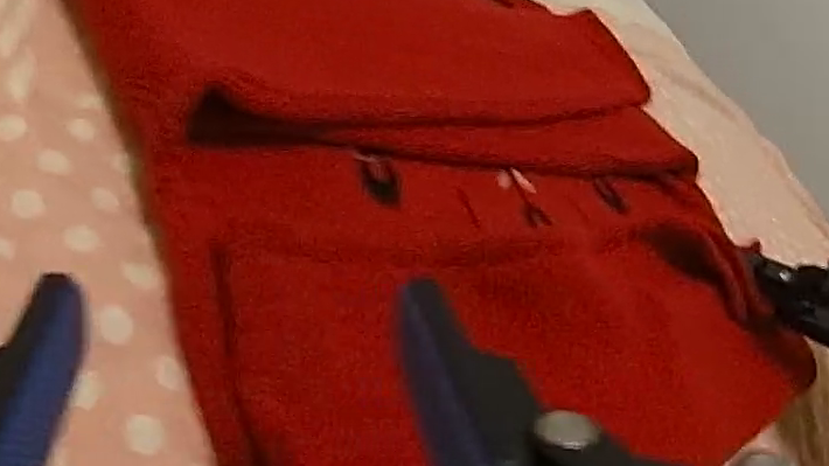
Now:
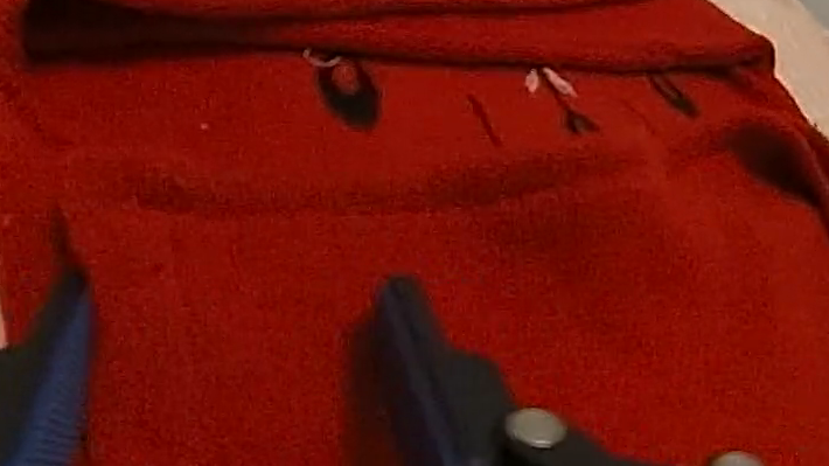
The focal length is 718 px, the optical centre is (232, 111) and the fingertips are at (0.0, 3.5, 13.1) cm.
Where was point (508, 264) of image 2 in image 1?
[487, 313]
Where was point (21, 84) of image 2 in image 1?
[187, 160]
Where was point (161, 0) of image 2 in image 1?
[271, 109]
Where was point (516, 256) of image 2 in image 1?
[492, 307]
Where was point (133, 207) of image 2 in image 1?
[259, 250]
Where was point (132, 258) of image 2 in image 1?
[264, 283]
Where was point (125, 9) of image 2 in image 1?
[251, 114]
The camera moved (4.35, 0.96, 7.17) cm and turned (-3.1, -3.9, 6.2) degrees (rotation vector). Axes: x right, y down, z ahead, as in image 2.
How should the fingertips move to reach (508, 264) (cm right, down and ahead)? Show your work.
Same point in image 1: (487, 313)
Lens distortion: too large to triangulate
Estimated depth ~ 15.1 cm
Right of the camera ~ 6.2 cm
Down from the camera ~ 3.5 cm
Offset = (right, down, depth) - fingertips = (6.2, 3.5, 15.1) - (0.0, 3.5, 13.1) = (6.2, 0.0, 2.0) cm
If I closed now, would that point be between the fingertips? no
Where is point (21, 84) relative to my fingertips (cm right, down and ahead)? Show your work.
Same point in image 1: (187, 160)
Lens distortion: small
Corrected for the turn = (187, 160) rotated by (3.1, 3.9, -6.2) degrees = (239, 123)
Disparity in x = 239 - 21 = 218 px
Pixels from centre = 239 - 232 = 7 px
Depth = (focal length * move right - pixels from centre * move ahead) / disparity = (718 * 4.35 - 7 * 7.17) / 218 = (3123.3 - 50.19) / 218 = 3073.11 / 218 = 14.1 cm
Right of the camera ~ -4.3 cm
Down from the camera ~ -0.5 cm
Offset = (right, down, depth) - fingertips = (-4.3, -0.5, 14.1) - (0.0, 3.5, 13.1) = (-4.3, -4.0, 1.0) cm
If I closed now, would that point be between the fingertips? no
